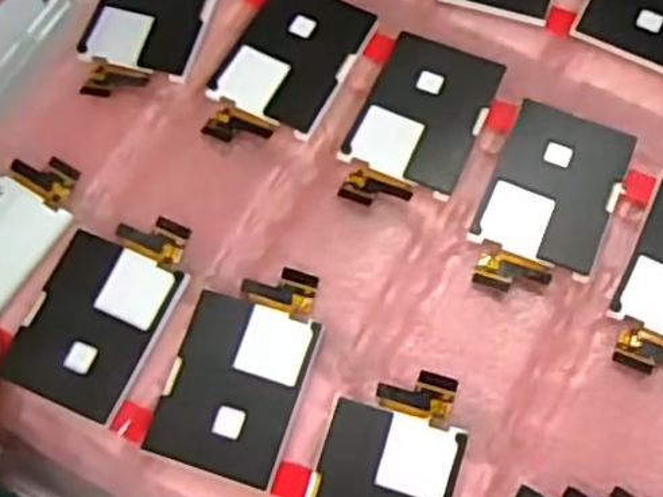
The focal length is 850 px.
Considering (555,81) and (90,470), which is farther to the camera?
(555,81)

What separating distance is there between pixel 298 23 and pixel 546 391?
0.132 metres

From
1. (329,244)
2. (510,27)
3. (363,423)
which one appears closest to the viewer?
(363,423)

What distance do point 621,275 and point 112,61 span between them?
0.536 feet

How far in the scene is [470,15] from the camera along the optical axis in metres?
0.269

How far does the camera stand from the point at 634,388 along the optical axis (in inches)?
8.88

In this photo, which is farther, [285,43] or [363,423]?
[285,43]

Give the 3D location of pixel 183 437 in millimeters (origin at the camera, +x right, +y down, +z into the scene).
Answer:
(-38, 49, 220)

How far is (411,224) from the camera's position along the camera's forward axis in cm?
24.5

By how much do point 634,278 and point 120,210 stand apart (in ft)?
0.476

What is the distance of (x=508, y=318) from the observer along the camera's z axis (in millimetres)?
233

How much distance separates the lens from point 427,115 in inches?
9.93

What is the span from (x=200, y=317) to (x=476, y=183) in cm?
8.9

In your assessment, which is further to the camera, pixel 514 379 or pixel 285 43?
pixel 285 43

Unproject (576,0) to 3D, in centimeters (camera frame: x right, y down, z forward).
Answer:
(7.8, -7.9, 27.3)

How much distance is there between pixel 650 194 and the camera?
0.807 ft

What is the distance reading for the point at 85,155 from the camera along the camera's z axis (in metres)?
0.252

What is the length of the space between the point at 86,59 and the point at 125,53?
13 millimetres

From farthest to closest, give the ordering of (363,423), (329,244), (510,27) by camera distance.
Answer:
(510,27)
(329,244)
(363,423)

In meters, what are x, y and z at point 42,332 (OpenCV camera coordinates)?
(-0.078, 0.023, 0.232)

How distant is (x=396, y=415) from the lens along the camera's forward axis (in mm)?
221

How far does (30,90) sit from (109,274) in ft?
0.224

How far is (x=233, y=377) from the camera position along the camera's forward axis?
8.87 inches
